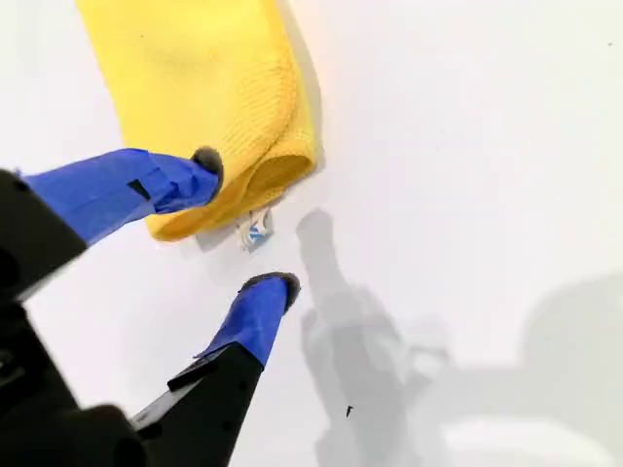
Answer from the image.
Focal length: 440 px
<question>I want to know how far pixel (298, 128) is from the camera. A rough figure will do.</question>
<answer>18 cm</answer>
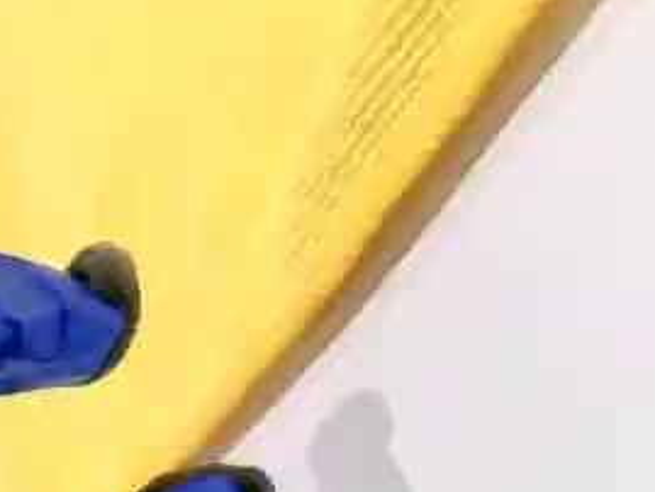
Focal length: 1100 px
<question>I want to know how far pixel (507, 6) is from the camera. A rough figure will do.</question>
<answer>14 cm</answer>
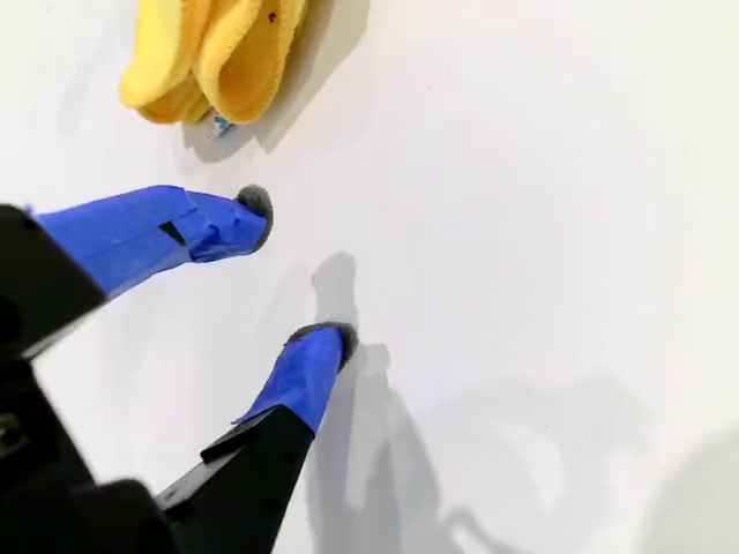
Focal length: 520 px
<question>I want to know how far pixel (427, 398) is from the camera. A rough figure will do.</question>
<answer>14 cm</answer>
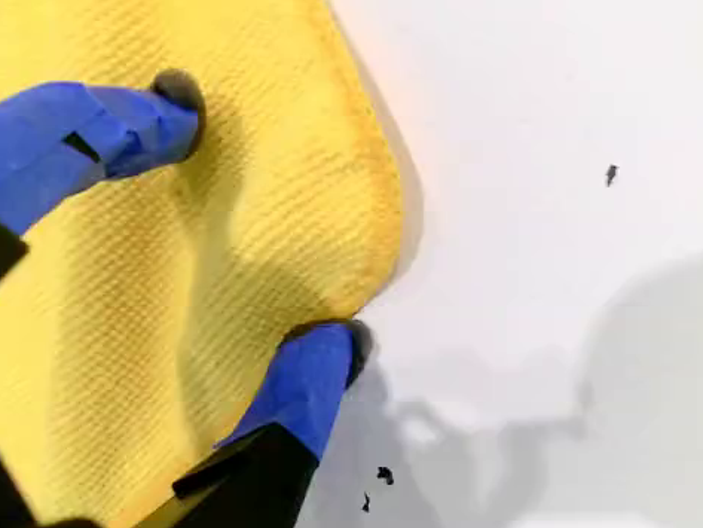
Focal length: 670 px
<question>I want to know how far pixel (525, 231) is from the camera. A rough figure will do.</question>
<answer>13 cm</answer>
